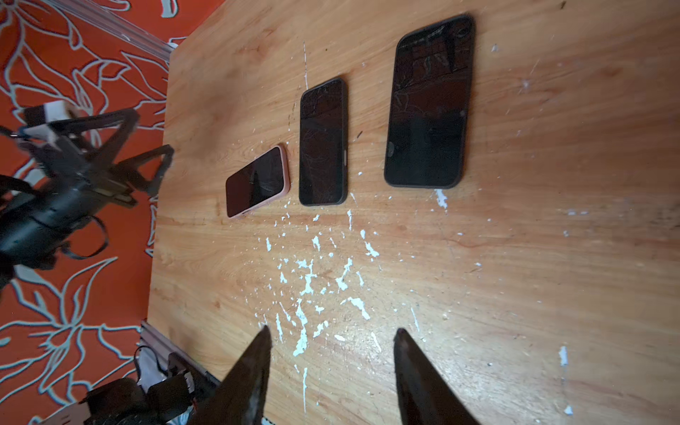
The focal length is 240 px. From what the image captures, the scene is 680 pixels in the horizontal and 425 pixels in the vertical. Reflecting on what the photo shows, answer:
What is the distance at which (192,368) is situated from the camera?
46.7 centimetres

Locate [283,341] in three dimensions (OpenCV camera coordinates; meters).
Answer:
(-0.069, 0.177, 0.333)

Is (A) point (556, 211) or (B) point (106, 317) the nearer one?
(A) point (556, 211)

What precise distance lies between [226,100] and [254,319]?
0.394 meters

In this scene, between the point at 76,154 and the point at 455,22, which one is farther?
the point at 76,154

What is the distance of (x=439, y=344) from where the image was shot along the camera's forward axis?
217mm

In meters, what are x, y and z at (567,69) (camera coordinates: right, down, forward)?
(0.179, -0.096, 0.181)

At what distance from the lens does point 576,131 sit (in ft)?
0.575

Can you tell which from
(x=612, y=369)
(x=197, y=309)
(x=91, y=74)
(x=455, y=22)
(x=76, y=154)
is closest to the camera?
(x=612, y=369)

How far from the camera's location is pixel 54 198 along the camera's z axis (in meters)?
0.280

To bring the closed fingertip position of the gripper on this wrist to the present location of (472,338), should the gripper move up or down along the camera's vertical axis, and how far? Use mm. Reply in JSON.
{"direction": "down", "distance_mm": 55}

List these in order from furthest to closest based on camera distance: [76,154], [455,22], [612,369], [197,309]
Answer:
[197,309] → [76,154] → [455,22] → [612,369]

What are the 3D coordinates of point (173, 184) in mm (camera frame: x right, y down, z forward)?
(-402, -51, 606)

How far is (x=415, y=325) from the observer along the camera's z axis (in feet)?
0.756

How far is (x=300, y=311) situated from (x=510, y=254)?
0.245 metres

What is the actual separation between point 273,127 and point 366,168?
7.53 inches

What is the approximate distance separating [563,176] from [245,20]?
1.782ft

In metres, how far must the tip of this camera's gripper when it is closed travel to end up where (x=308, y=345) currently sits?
0.244

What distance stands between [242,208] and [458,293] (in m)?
0.337

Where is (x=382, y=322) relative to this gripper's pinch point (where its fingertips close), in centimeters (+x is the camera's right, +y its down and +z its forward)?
(5.4, 6.4, 15.6)

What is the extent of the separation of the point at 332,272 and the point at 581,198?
9.13 inches

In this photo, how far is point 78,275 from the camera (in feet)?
1.863

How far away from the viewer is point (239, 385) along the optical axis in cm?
6.6

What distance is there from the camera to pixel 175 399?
0.423 m

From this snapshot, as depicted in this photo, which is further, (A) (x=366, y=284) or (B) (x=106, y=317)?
(B) (x=106, y=317)

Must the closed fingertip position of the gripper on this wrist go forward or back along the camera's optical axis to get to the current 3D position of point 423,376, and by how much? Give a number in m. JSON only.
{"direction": "back", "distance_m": 0.025}

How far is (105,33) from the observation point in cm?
61.5
